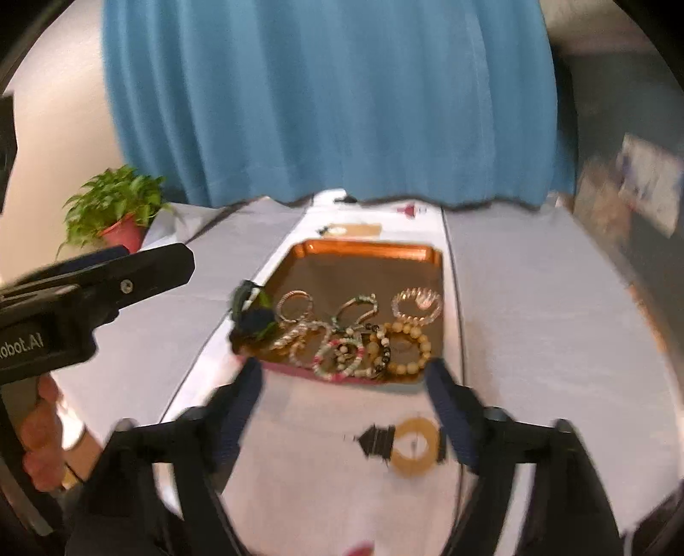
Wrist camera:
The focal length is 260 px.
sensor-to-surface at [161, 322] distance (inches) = 14.8
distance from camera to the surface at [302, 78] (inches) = 18.0
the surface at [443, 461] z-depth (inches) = 6.9
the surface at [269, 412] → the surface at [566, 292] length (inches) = 16.6
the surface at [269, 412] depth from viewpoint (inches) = 9.3
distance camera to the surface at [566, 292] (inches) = 11.2
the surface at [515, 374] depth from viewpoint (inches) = 8.7
